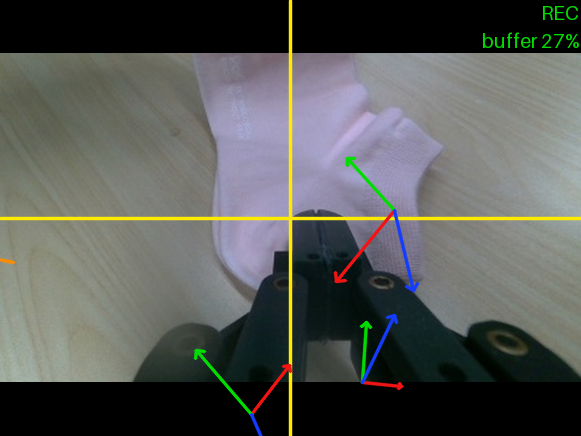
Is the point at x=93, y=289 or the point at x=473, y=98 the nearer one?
the point at x=93, y=289
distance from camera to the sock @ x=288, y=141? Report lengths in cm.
about 13.5 cm
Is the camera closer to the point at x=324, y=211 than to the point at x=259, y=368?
no
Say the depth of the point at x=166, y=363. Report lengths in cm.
about 5.1 cm
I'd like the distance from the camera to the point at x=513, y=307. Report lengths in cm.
about 10.3 cm
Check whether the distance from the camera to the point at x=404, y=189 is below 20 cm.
yes
